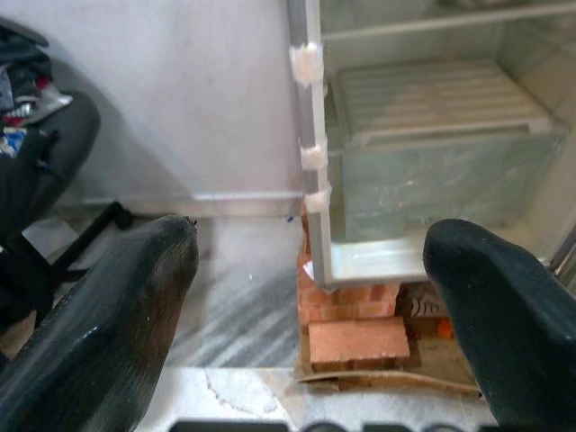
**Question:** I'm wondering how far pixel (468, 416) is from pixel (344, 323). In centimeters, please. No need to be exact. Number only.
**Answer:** 28

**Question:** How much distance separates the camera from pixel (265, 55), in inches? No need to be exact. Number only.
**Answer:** 32

